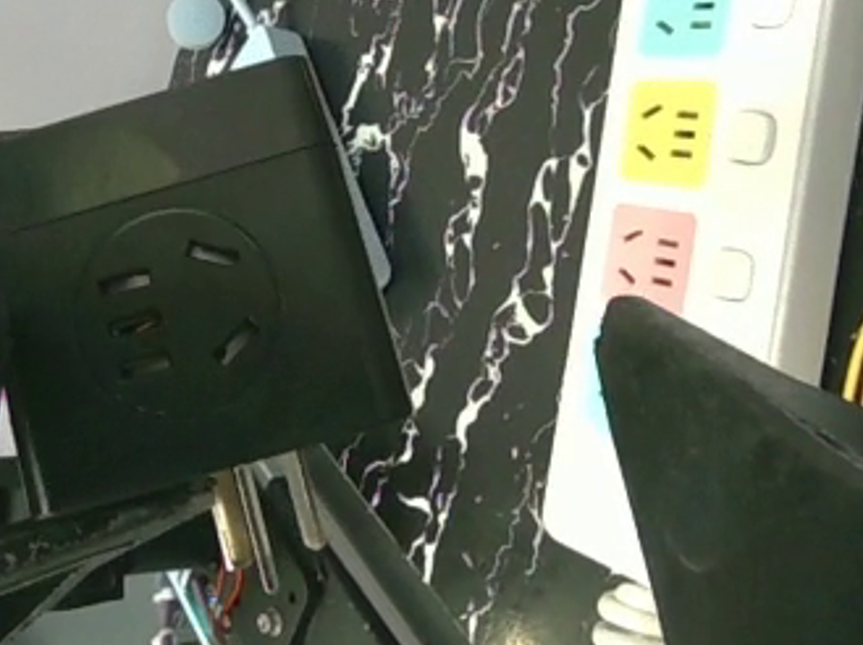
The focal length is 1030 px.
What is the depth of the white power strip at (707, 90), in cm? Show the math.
Real size: about 8.0 cm
Endpoints: (613, 76), (862, 114)
Size in pixels = sqrt((862 - 613)^2 + (114 - 76)^2) = 252 px
Distance = focal length * real size / size in pixels = 1030 * 8.0 / 252 = 32.7 cm
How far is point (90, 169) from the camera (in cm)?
15.8
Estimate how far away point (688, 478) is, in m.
0.113
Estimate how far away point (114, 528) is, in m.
0.162
